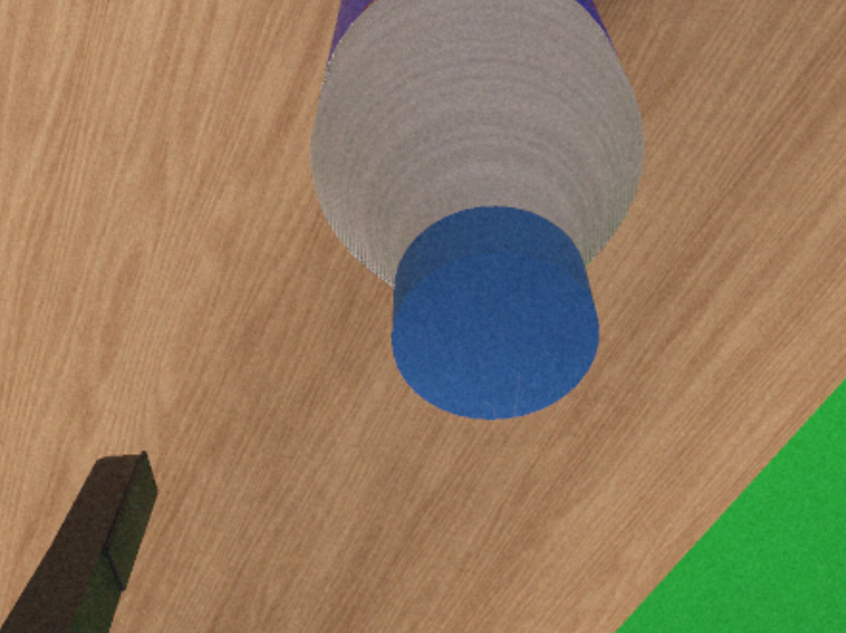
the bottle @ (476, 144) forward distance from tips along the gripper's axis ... 4.1 centimetres.
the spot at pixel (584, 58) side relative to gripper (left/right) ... Right.
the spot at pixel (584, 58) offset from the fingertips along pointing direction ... 6.4 centimetres.
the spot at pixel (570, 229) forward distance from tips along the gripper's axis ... 3.5 centimetres.
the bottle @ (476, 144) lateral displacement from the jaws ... Left by 0.8 centimetres.
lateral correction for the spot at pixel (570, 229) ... Right by 0.7 centimetres.
